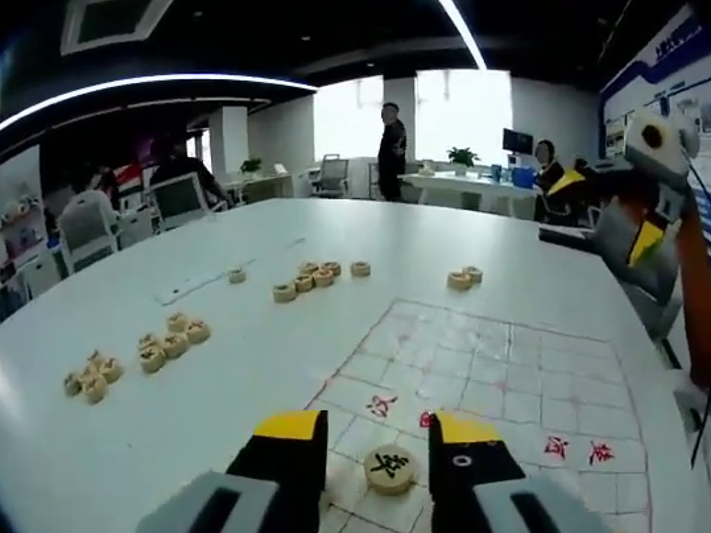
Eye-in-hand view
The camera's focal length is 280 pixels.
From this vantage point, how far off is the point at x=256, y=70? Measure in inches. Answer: 146.3 inches
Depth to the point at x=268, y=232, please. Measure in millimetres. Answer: 610 millimetres
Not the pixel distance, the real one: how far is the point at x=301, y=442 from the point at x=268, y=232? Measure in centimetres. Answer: 57.7 centimetres
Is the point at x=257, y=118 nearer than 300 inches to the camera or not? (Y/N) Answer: Y
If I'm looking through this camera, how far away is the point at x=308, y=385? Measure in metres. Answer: 0.188 metres
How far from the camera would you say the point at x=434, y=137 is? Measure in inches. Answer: 169.3 inches
